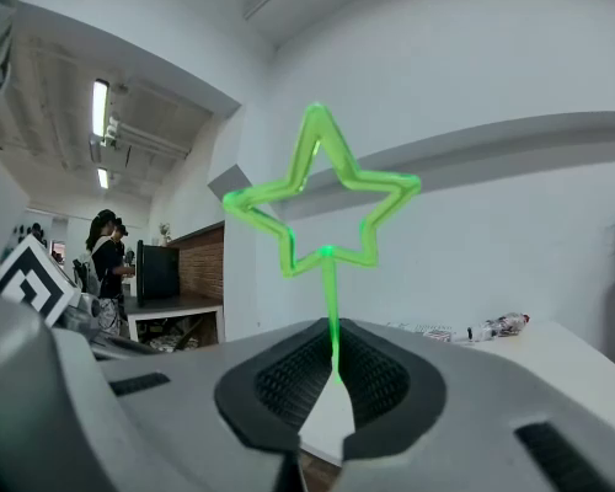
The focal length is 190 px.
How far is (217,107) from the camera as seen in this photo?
110.0cm

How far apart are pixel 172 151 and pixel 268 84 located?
2.458 m

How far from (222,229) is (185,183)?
1433 mm

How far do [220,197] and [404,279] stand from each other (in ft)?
4.112

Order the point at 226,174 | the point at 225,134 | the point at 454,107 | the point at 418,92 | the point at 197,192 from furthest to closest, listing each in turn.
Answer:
the point at 197,192
the point at 225,134
the point at 226,174
the point at 418,92
the point at 454,107

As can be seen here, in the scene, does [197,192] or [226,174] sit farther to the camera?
[197,192]

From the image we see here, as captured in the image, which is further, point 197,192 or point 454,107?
point 197,192

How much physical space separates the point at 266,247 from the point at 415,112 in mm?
987

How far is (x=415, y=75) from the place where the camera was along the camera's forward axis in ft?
1.702

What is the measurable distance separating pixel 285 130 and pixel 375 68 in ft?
2.013

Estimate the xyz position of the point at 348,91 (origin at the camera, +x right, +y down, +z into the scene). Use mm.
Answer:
(186, -772, 733)

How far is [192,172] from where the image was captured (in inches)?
90.83

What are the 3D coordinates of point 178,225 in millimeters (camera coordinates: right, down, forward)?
(-1807, -252, 2376)

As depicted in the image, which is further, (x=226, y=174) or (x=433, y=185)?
(x=226, y=174)

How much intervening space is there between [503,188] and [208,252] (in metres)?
2.358

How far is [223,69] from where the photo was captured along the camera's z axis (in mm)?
934

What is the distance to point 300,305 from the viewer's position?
1.036m

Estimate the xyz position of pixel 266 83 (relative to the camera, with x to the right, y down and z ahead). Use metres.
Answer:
(-0.393, -1.358, 1.235)

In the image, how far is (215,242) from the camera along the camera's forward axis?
184.2 centimetres

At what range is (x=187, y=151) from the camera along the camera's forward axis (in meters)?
2.690

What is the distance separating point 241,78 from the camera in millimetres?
1059

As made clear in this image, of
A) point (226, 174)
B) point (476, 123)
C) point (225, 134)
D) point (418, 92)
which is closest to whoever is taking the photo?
point (476, 123)

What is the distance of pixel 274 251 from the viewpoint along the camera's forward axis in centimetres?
111.0
